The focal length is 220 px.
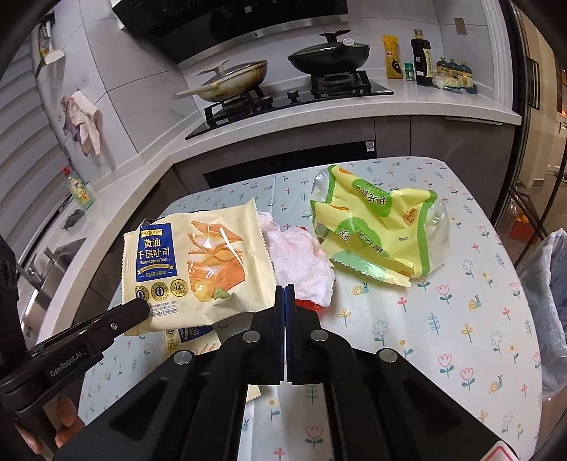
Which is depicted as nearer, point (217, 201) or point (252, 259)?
point (252, 259)

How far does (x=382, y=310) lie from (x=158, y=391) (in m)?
0.211

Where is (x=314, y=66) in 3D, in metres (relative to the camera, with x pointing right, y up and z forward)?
(0.103, 0.609, 0.596)

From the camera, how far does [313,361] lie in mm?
72

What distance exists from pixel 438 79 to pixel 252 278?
0.989m

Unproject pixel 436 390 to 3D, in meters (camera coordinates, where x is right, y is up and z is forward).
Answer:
(0.046, -0.046, 0.042)

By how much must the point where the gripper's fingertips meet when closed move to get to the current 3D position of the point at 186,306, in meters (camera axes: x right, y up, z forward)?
(-0.083, -0.020, 0.036)

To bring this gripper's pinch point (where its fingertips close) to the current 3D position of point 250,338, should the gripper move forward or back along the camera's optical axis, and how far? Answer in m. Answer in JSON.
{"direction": "back", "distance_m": 0.055}

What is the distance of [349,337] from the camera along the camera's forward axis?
0.195 m

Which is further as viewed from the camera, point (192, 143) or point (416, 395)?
point (192, 143)

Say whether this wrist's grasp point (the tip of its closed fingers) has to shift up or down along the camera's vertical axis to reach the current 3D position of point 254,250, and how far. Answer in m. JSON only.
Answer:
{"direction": "up", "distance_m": 0.027}

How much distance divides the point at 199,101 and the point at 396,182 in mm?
1193

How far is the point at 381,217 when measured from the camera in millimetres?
200

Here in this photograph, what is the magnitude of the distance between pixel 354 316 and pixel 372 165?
0.990 ft

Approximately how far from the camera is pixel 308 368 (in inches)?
2.76

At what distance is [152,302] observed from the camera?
153mm

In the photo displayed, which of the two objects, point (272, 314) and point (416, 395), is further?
point (272, 314)

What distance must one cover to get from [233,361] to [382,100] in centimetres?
68.7

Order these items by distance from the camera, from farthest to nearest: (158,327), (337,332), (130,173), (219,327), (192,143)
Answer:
(130,173), (192,143), (219,327), (337,332), (158,327)

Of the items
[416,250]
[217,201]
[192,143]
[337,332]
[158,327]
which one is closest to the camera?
[158,327]

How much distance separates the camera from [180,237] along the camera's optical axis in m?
0.180

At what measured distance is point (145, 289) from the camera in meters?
0.153

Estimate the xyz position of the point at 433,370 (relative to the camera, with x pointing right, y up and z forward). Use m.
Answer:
(0.138, -0.122, 0.142)

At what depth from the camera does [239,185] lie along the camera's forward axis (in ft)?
1.550

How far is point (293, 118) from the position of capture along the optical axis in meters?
0.553

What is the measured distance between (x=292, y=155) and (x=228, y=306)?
58.2 cm

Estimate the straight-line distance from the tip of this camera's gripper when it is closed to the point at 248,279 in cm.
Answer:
5.7
